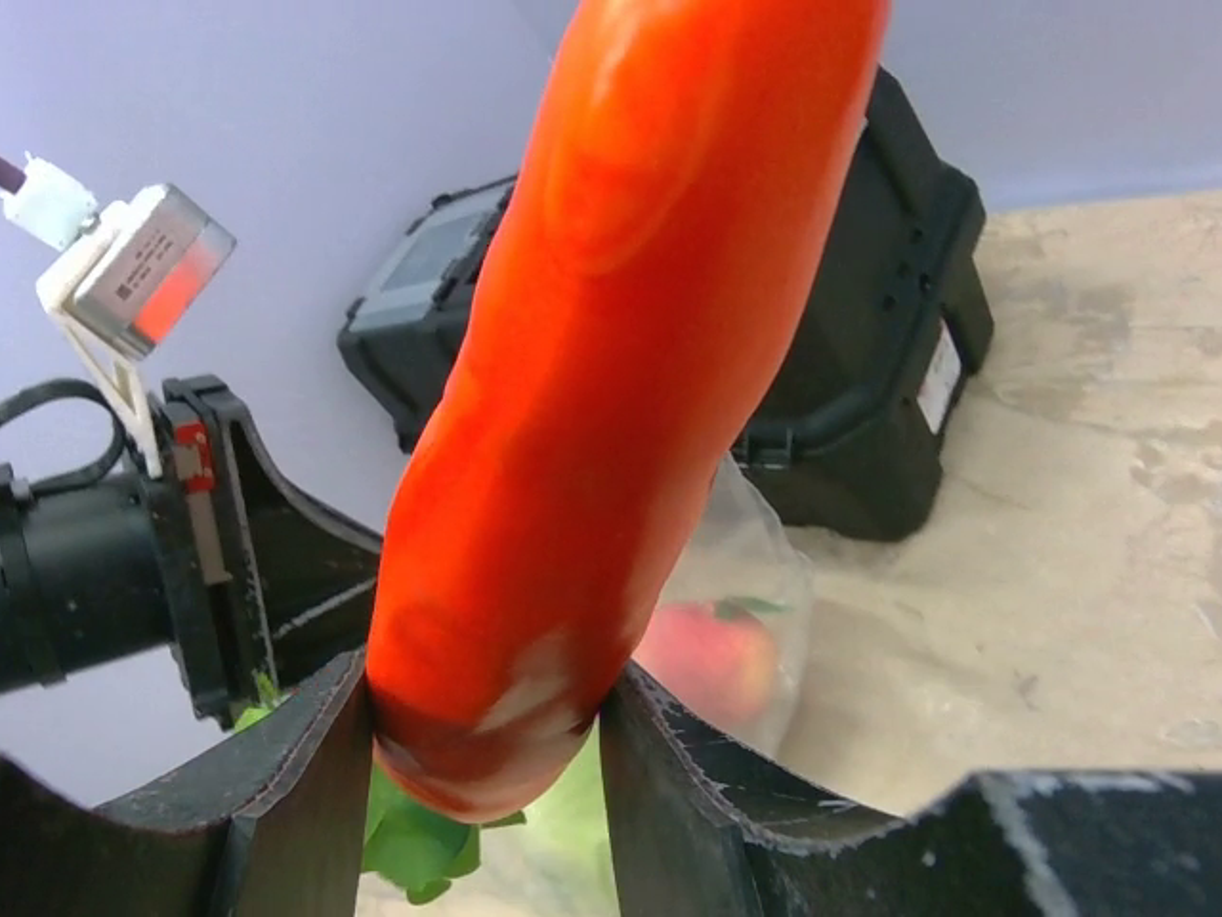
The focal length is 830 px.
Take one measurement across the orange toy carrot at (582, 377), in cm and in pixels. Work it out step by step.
Real span ≈ 2.8 cm
Edge pixels: (467, 335), (736, 433)
Span in pixels = √((736 - 467)² + (433 - 335)²) = 286 px
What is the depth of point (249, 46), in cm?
61.9
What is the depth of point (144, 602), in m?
0.242
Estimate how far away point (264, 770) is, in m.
0.085
